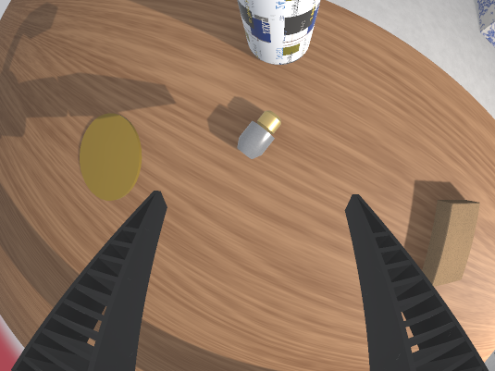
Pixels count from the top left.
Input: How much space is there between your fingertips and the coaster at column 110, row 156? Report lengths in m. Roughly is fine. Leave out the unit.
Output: 0.16
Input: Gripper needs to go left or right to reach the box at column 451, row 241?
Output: right
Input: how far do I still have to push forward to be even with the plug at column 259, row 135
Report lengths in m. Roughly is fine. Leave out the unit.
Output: 0.07
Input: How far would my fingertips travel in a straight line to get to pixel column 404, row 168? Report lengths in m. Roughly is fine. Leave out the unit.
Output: 0.14
